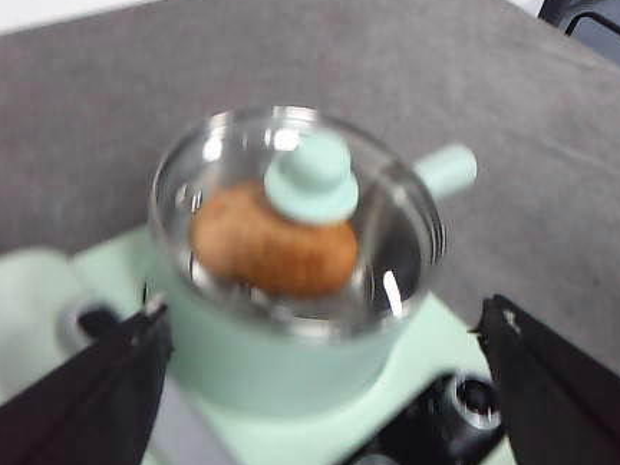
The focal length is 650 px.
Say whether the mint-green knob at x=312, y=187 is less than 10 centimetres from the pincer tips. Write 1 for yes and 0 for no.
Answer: 0
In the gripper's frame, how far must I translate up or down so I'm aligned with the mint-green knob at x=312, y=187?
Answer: down 5.2 centimetres
